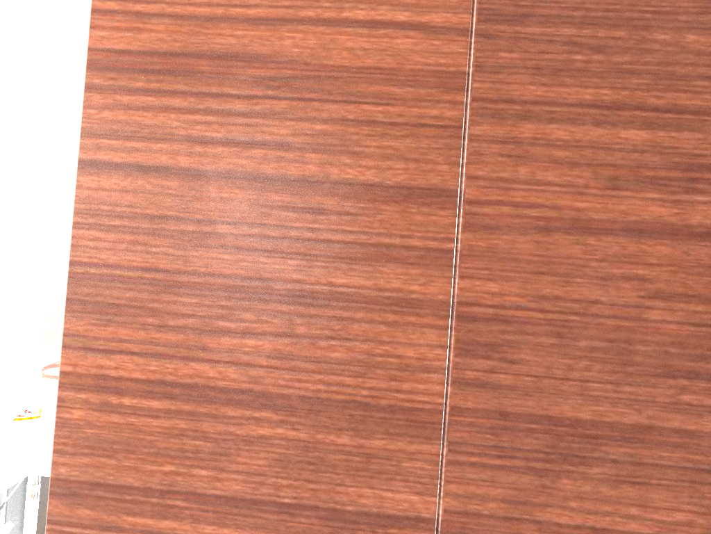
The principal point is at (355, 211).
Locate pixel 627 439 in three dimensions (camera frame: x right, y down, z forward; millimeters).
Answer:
(325, 271, 734)

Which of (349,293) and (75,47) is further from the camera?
(75,47)

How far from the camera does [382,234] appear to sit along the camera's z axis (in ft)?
2.52

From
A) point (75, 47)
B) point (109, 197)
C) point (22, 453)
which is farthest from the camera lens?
point (75, 47)

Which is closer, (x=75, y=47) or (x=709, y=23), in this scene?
(x=709, y=23)

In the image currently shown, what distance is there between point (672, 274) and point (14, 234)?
5358mm

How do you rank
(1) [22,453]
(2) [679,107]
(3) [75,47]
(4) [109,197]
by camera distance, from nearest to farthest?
(2) [679,107], (4) [109,197], (1) [22,453], (3) [75,47]

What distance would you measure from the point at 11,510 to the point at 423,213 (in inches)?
95.0

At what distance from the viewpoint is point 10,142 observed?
508 cm

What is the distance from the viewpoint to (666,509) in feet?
2.39

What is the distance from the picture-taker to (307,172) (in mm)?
777

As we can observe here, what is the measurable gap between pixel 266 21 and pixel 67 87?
484 centimetres

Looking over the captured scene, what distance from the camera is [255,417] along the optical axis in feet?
2.53

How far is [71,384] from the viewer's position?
793mm

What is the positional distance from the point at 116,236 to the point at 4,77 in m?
5.17

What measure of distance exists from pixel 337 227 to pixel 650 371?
16.3 inches

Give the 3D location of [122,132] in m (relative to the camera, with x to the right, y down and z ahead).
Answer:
(-0.30, -0.10, 0.80)

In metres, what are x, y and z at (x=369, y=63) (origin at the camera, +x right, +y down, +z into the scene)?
(0.02, -0.19, 0.78)

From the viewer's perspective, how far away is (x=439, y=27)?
77 centimetres

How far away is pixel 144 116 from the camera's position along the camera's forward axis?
2.62 feet

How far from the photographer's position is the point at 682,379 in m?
0.73

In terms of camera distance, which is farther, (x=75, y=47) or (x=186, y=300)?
(x=75, y=47)

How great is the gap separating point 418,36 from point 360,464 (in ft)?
1.76
